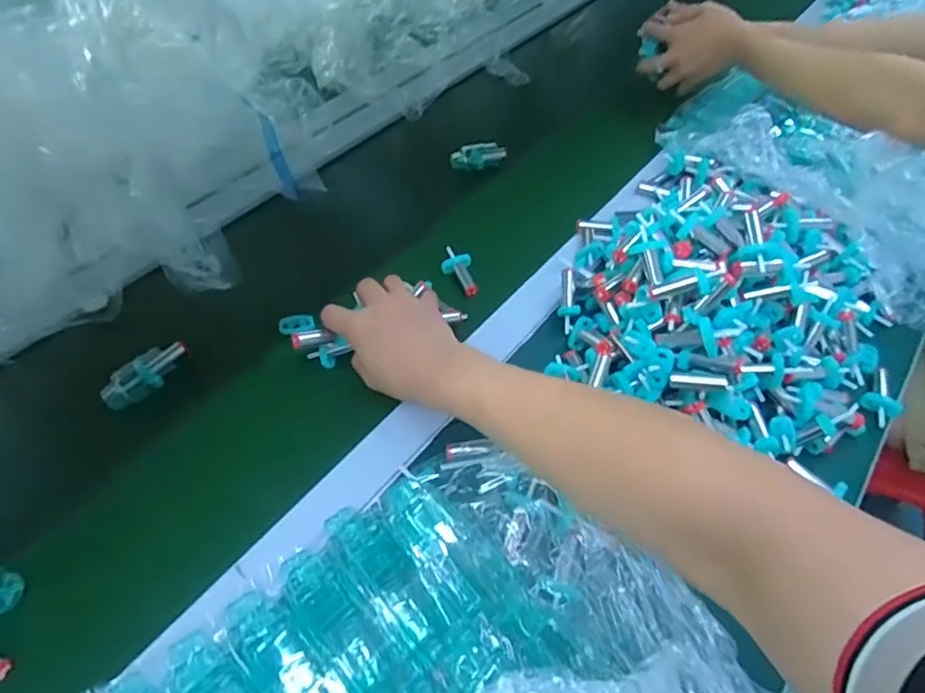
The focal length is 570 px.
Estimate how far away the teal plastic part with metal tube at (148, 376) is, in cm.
49.9
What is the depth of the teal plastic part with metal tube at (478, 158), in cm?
69.8
